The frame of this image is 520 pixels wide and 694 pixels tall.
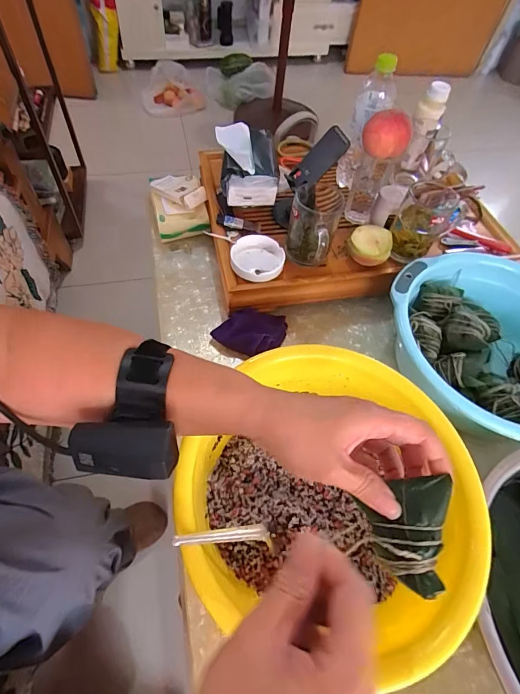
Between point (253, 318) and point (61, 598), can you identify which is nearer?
point (61, 598)

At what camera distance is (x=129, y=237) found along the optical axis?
56.89 inches

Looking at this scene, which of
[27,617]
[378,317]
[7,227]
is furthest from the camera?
[7,227]

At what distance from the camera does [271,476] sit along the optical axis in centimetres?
48.0

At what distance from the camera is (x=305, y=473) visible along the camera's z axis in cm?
25.7

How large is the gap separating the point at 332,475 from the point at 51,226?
3.634 feet

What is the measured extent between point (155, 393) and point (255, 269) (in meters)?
0.373

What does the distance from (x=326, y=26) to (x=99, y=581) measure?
261.4 centimetres

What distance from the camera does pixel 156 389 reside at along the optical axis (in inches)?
10.27

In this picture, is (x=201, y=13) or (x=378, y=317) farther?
(x=201, y=13)

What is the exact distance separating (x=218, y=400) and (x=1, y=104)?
84.7 centimetres

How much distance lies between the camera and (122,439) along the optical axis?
242 mm

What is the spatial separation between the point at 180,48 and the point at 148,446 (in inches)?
92.21

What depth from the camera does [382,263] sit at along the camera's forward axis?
0.616 metres

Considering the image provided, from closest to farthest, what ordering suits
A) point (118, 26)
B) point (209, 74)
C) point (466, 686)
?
1. point (466, 686)
2. point (118, 26)
3. point (209, 74)

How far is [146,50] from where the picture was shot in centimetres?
178.8

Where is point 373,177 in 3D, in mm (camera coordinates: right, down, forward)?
(204, -309, 651)

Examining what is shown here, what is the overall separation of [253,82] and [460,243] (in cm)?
157.5

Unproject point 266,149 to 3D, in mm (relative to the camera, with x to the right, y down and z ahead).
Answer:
(11, -352, 627)

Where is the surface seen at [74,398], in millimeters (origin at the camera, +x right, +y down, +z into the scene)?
(-134, 35, 264)

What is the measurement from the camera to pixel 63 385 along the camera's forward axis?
0.261 meters

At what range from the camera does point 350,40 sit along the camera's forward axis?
1.964 meters

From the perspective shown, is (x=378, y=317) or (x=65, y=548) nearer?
(x=65, y=548)
